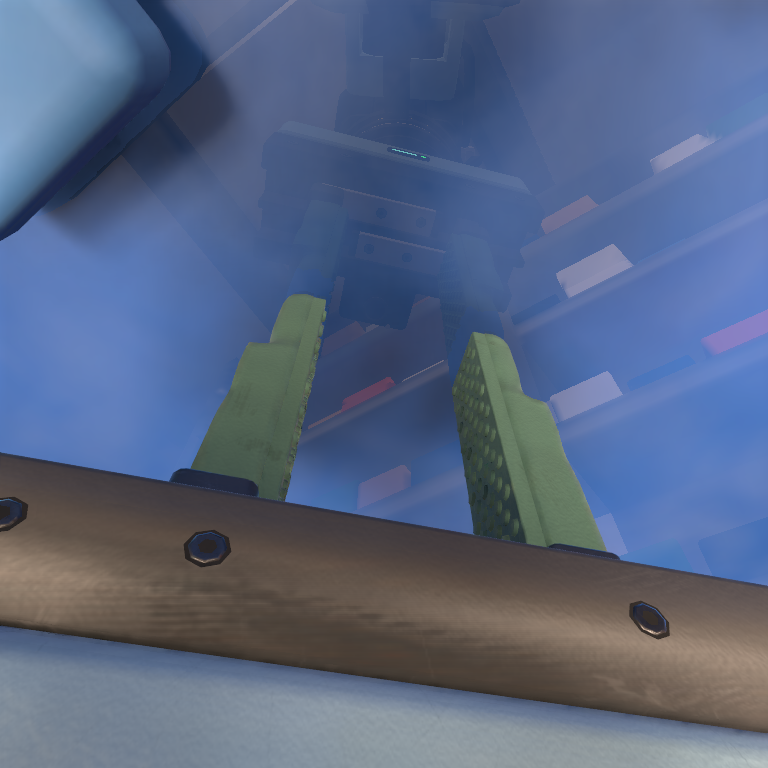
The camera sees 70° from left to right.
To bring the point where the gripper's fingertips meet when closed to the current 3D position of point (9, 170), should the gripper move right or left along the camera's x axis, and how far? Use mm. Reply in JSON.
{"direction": "left", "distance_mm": 71}

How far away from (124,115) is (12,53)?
1.9 cm

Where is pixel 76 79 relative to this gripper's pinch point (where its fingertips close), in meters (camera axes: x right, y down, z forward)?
(-0.054, -0.041, -0.060)

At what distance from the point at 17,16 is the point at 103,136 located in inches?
0.88

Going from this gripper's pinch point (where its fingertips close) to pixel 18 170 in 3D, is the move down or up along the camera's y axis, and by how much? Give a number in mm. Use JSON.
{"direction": "up", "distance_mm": 29}

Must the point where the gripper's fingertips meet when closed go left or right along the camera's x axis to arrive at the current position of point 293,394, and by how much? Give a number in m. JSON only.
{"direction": "left", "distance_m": 0.020}

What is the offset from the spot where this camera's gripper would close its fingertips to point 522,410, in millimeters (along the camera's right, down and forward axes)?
(28, 16, -34)

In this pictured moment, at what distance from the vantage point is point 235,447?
0.089 m

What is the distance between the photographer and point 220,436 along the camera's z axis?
0.298 ft

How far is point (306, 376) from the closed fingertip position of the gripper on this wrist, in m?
0.044

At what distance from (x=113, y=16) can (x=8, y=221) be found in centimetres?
4.7

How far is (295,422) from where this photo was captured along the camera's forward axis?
0.100m

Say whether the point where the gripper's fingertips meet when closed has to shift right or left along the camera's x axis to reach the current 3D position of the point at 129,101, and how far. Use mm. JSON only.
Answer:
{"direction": "left", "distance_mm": 48}

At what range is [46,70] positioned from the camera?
9.2 centimetres

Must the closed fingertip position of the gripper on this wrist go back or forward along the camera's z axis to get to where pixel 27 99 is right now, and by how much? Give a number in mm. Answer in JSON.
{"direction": "back", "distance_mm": 58}

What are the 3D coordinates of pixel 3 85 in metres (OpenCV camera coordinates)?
(-0.064, -0.050, 0.093)

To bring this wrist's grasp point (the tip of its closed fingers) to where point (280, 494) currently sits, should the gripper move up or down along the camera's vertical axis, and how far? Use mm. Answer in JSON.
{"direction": "down", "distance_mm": 28}

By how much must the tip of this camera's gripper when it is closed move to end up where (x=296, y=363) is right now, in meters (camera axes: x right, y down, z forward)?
(-0.021, 0.006, -0.037)

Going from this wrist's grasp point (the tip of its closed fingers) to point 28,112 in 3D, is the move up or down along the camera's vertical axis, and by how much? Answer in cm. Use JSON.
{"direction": "up", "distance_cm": 3.7}

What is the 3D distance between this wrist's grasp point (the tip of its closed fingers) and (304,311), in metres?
0.029
